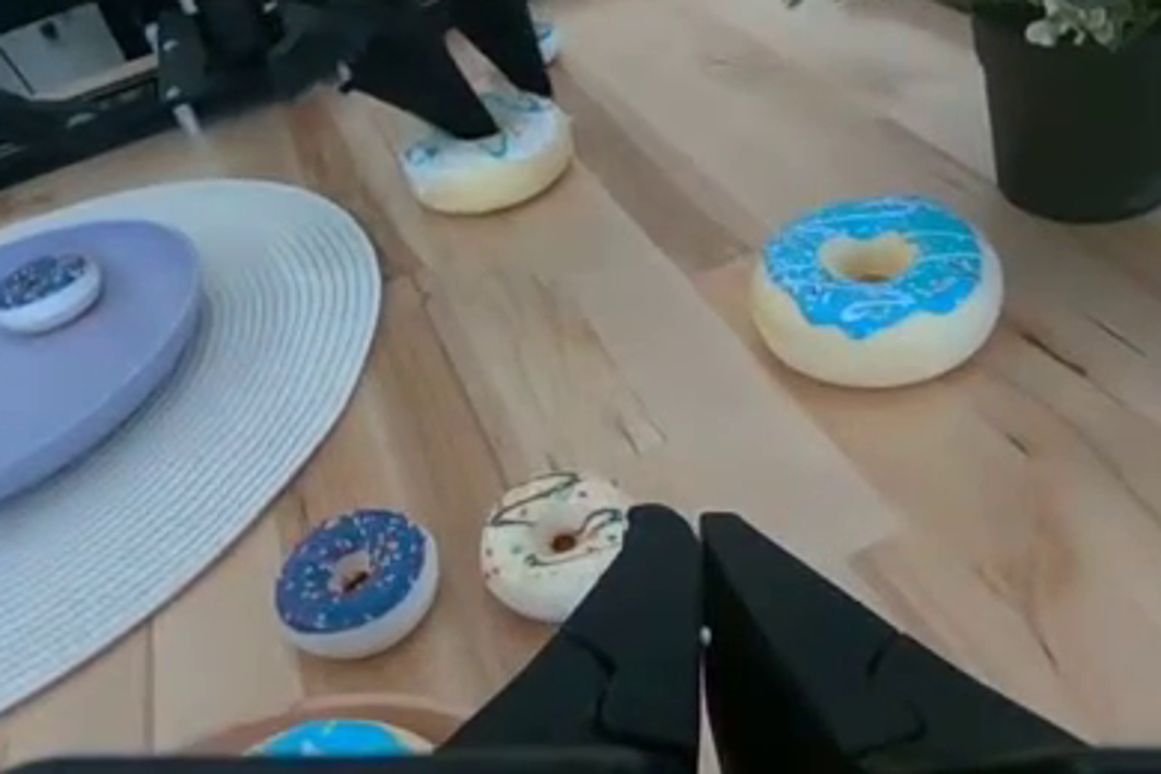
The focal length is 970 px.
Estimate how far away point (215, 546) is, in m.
0.321
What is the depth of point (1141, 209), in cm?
35.2
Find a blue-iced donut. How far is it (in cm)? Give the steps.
Position in the image: (355, 584)
Opposite edges: (278, 583), (436, 583)
Apparent span = 436 − 278 = 158 px
True span ≈ 4.6 cm
Distance from the camera = focal length × true span / apparent span = 970 × 4.6 / 158 = 28.2 cm
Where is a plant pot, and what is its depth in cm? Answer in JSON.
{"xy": [1096, 108], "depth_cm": 32.2}
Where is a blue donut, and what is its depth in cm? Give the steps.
Position in the image: (852, 305)
Opposite edges: (783, 291), (974, 234)
Apparent span = √((974 − 783)² + (291 − 234)²) = 199 px
True span ≈ 6.6 cm
Distance from the camera = focal length × true span / apparent span = 970 × 6.6 / 199 = 32.2 cm
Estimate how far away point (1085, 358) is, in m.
0.306
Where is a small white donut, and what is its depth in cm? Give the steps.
Position in the image: (561, 513)
Opposite edges: (504, 599), (595, 478)
Apparent span = √((595 − 504)² + (599 − 478)²) = 151 px
True span ≈ 4.4 cm
Distance from the camera = focal length × true span / apparent span = 970 × 4.4 / 151 = 28.3 cm
